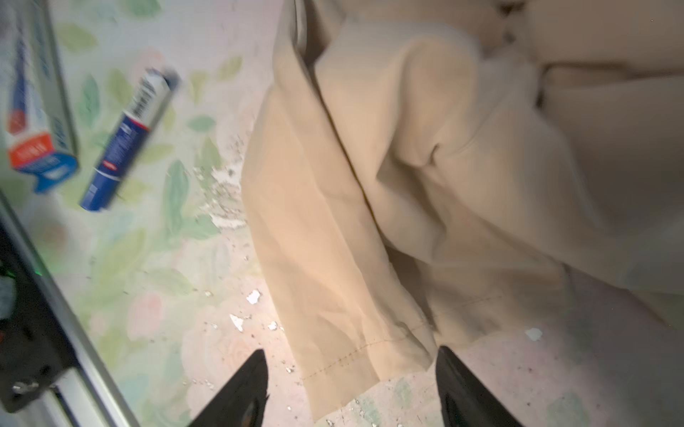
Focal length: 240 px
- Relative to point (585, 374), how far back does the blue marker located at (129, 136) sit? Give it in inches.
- ~1.2 inches
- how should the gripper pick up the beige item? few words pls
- pinch a raised fold gently
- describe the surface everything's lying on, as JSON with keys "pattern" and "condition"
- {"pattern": "pastel leaves and flowers on a pale background", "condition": "worn, with patches and flecks"}
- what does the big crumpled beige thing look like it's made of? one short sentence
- It looks like soft woven fabric.
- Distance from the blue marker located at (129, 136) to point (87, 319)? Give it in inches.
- ~6.4 inches
